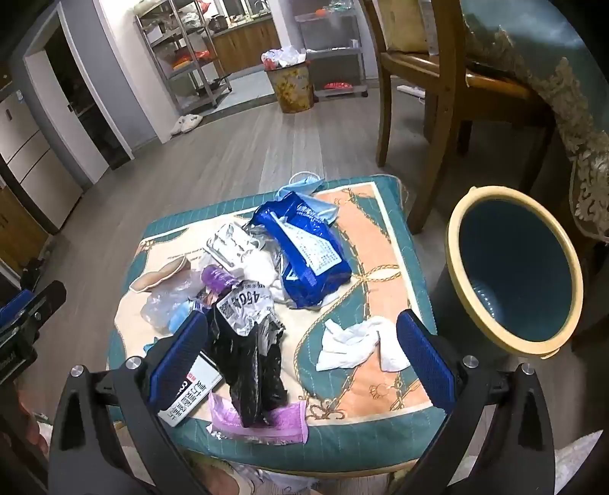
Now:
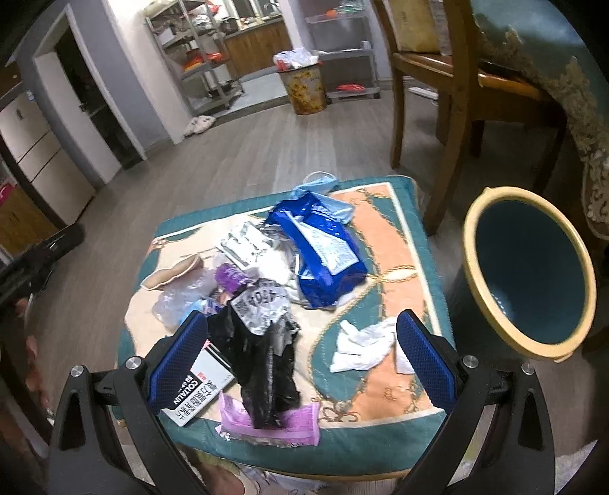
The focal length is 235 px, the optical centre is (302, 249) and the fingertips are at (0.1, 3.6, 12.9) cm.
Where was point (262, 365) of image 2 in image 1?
[248, 366]
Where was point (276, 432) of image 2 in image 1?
[265, 430]
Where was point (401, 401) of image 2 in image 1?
[387, 399]
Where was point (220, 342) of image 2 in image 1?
[208, 343]
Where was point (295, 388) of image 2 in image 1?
[282, 386]
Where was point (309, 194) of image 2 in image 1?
[293, 195]
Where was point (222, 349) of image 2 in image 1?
[209, 350]
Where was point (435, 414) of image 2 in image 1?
[420, 411]
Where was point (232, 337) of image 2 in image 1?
[218, 339]
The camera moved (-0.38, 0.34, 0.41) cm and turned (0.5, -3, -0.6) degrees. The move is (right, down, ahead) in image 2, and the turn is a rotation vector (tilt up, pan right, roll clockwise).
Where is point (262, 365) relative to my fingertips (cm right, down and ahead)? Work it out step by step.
Match in image 1: (248, 366)
Lens distortion: too large to triangulate
Depth by eye ~ 17.0 cm
Right of the camera ~ -3.2 cm
Down from the camera ~ 9.4 cm
From the fingertips = (right, down, depth) - fingertips = (-3.2, 9.4, 17.0) - (0.1, 3.6, 12.9) = (-3.3, 5.8, 4.1) cm
Would the fingertips close on that exact spot? no
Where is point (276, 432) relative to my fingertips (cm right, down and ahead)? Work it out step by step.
Match in image 1: (265, 430)
Lens distortion: too large to triangulate
Depth by eye ~ 17.6 cm
Right of the camera ~ -2.5 cm
Down from the camera ~ 17.8 cm
From the fingertips = (right, down, depth) - fingertips = (-2.5, 17.8, 17.6) - (0.1, 3.6, 12.9) = (-2.6, 14.2, 4.7) cm
Would the fingertips close on that exact spot? no
